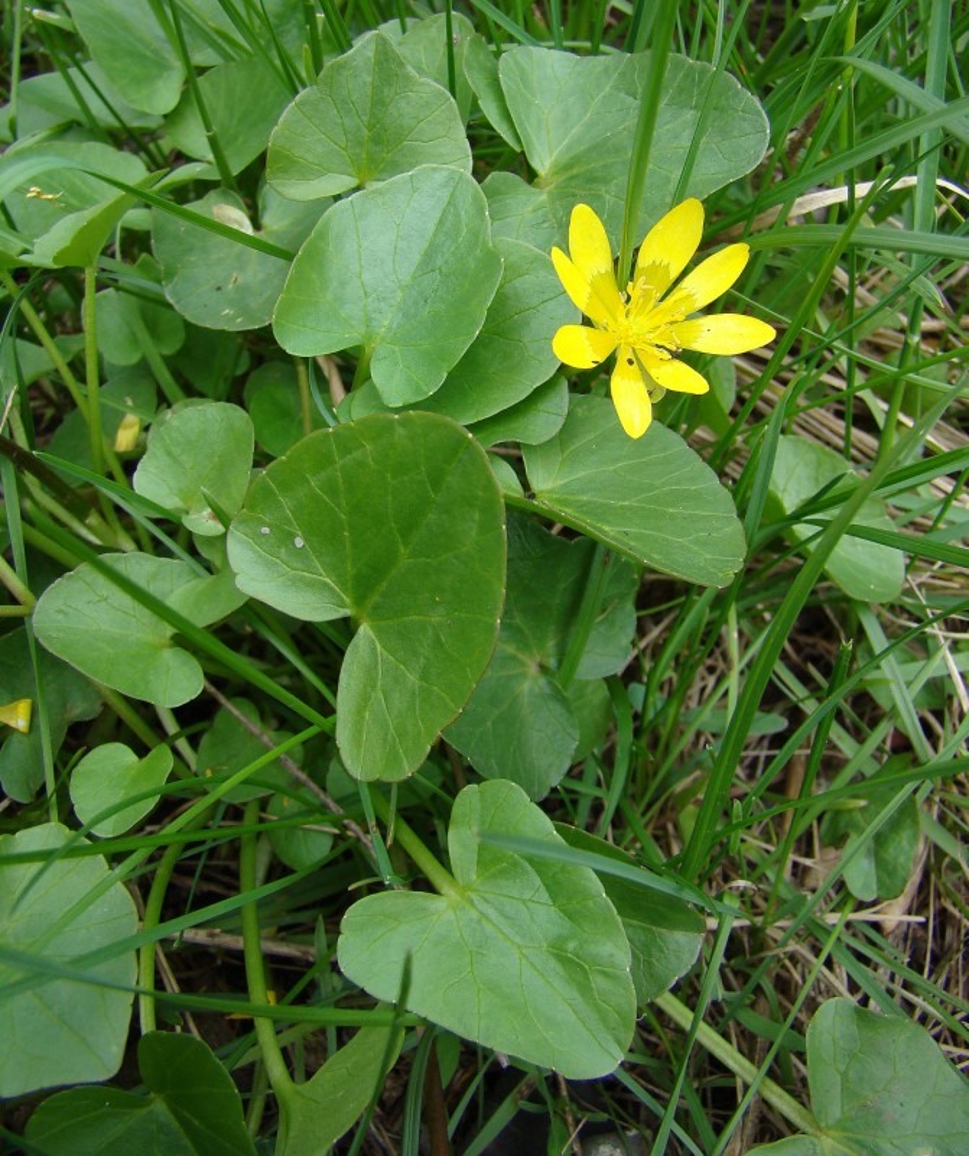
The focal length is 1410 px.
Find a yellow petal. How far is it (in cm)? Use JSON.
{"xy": [724, 334], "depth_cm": 17.4}
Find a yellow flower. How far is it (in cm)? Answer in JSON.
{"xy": [650, 311], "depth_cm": 17.4}
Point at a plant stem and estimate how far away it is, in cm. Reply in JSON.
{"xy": [256, 964], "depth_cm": 17.2}
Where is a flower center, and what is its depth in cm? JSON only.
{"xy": [647, 322], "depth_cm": 17.3}
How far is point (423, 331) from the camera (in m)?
0.168
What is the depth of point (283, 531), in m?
0.160
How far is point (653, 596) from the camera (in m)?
0.210
